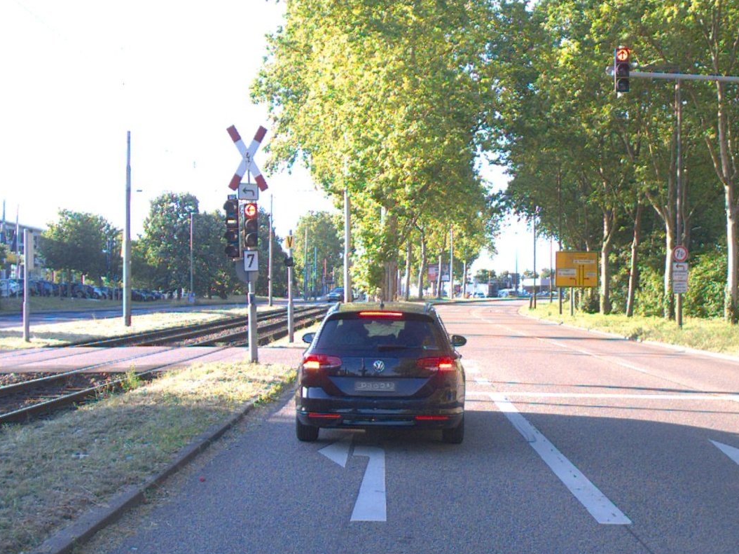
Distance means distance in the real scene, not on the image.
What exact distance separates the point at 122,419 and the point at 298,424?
212cm

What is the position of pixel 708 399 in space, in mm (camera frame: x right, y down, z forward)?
(5309, 1827, 17485)

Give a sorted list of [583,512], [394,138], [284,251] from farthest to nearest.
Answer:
1. [394,138]
2. [284,251]
3. [583,512]

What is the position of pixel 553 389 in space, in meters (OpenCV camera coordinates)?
(3.08, 1.80, 18.86)

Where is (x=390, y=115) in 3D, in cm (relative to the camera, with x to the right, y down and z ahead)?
(91, -655, 4809)

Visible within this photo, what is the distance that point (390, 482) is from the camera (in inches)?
371

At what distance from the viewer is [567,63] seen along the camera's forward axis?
174 ft

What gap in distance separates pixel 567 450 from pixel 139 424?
15.5ft

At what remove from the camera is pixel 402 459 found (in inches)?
432

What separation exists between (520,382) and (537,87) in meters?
38.5

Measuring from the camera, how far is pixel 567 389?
62.1ft

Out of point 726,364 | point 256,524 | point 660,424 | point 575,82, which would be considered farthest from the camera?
point 575,82

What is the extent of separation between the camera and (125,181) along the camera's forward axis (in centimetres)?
4954

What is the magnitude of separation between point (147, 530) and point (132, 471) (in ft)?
5.18

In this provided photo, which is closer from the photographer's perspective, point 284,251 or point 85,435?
point 85,435

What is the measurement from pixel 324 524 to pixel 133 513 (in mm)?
1345

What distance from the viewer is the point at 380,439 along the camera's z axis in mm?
11780

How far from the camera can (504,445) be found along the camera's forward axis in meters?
12.0

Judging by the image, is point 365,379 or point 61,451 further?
point 365,379

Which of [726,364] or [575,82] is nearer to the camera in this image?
[726,364]

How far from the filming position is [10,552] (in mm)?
6306

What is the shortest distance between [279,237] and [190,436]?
76.6 feet

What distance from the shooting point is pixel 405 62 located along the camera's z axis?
4418cm
